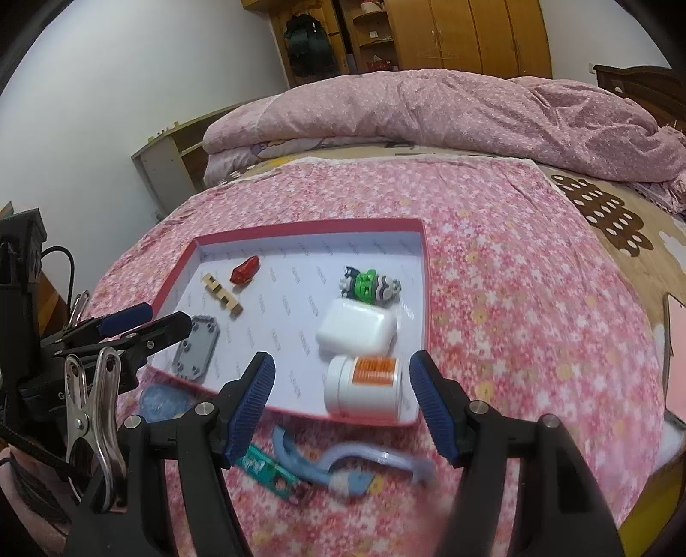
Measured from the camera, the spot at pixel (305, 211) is 35.3 centimetres away.
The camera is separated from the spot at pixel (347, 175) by 43.7 centimetres.
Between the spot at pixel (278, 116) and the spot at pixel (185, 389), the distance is 74.5 centimetres.
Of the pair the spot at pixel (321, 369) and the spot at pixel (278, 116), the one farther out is the spot at pixel (278, 116).
